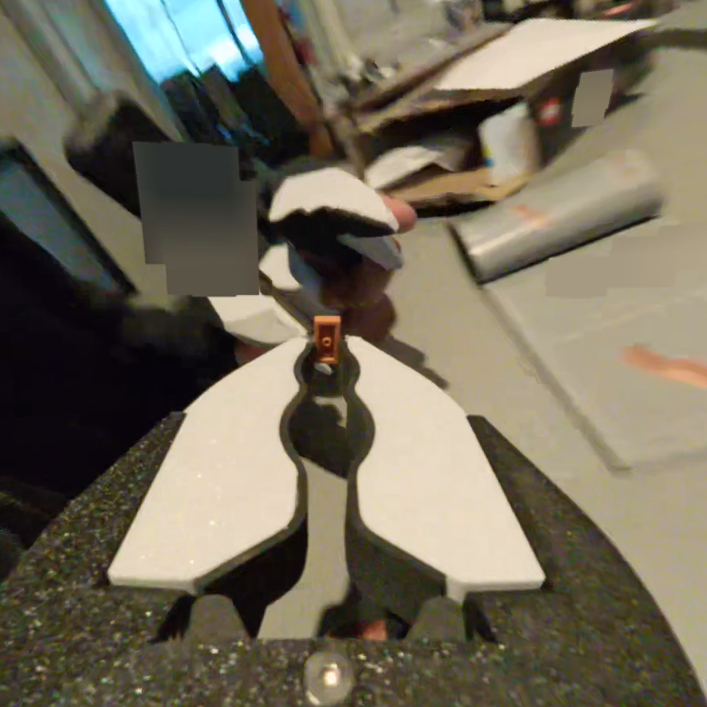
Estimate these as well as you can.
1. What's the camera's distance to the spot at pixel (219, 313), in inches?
7.8 inches
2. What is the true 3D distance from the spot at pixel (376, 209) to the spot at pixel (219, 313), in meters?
0.084 meters
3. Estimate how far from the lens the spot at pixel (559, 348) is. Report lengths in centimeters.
26.5 centimeters
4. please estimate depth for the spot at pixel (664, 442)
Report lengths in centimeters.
19.7 centimeters
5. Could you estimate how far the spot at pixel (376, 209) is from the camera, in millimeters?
164 millimeters
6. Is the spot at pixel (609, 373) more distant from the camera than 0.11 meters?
yes
